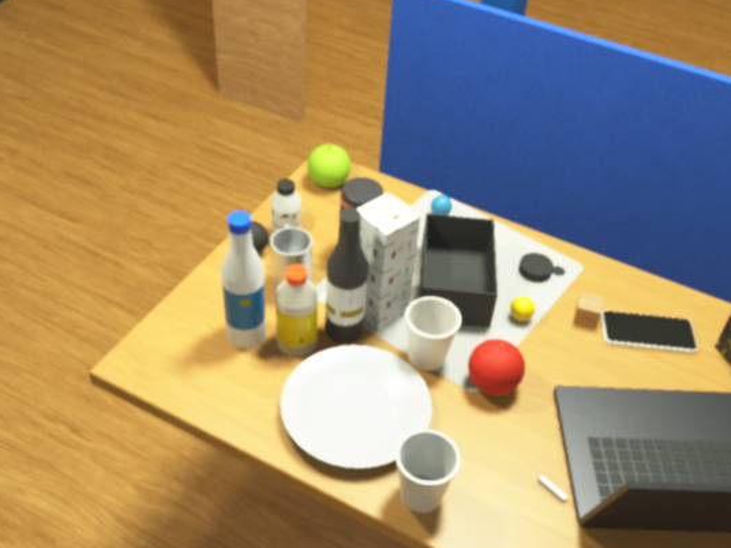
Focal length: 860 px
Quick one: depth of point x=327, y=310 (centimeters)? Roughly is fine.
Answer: 129 cm
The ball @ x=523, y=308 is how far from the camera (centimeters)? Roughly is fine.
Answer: 134 cm
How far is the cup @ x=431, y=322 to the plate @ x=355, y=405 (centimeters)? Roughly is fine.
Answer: 17 cm
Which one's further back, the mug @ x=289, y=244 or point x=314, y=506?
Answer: point x=314, y=506
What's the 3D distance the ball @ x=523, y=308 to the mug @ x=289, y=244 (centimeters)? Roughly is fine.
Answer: 38 cm
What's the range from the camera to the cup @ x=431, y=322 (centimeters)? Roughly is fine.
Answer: 130 cm
